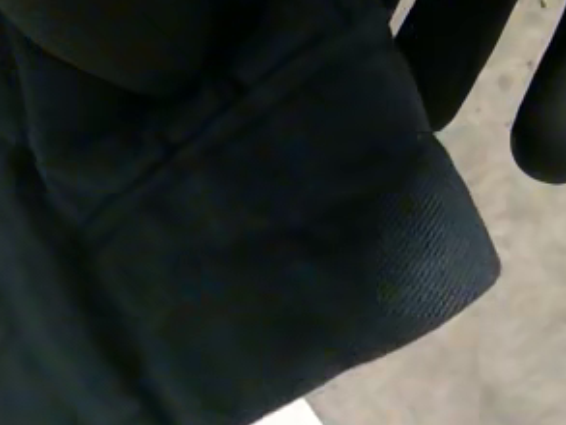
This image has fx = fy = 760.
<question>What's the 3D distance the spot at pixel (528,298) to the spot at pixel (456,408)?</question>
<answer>about 0.128 m</answer>
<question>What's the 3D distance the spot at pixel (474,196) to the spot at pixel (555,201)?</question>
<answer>about 0.074 m</answer>
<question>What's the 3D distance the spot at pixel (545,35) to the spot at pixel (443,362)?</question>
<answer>about 0.320 m</answer>
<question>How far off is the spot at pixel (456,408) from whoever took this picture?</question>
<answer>about 0.731 m</answer>
